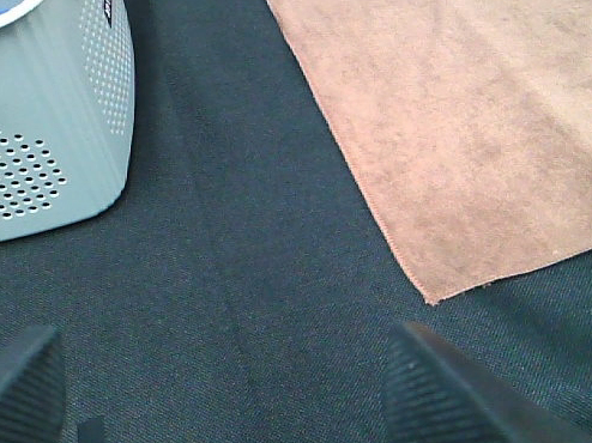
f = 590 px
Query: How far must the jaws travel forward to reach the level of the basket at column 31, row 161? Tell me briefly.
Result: Close to 28 cm.
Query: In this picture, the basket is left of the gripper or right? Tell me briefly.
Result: From what I can see, left.
